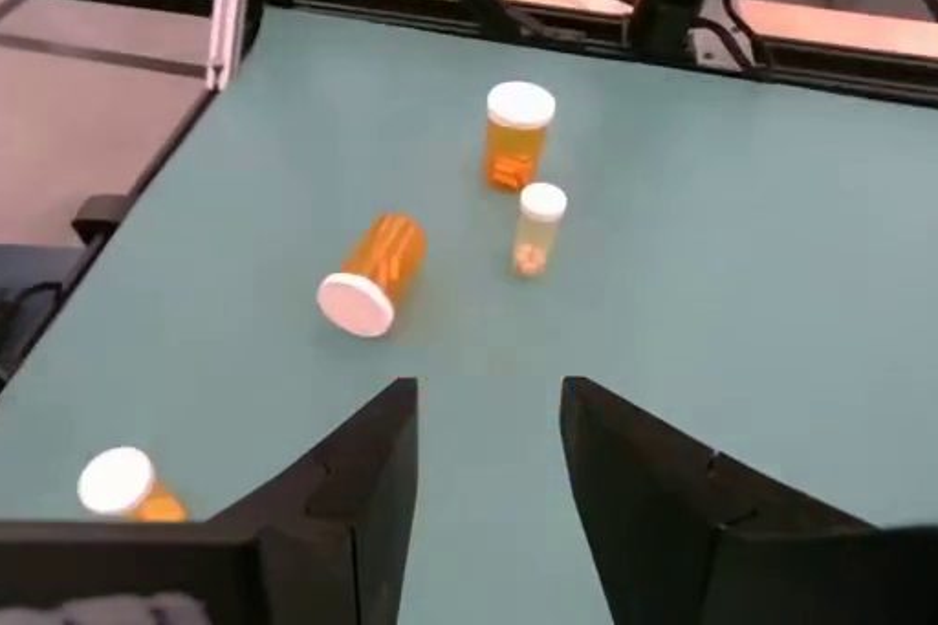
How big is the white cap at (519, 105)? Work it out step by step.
True span ≈ 4.5 cm
Opposite edges: (488, 105), (556, 105)
Span in the image = 556 - 488 = 68 px
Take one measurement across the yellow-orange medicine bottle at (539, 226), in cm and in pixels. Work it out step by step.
True span ≈ 6.0 cm
Opposite edges: (533, 275), (545, 184)
Span in the image = sqrt((545 - 533)^2 + (275 - 184)^2) = 92 px
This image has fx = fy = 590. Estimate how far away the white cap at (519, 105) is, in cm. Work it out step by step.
Distance from the camera = focal length * true span / span in the image = 590 * 4.5 / 68 = 39.0 cm
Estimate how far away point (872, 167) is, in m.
0.459
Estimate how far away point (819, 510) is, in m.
0.060
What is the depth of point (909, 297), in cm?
38.5
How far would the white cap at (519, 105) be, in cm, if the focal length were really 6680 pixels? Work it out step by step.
Distance from the camera = focal length * true span / span in the image = 6680 * 4.5 / 68 = 442.1 cm
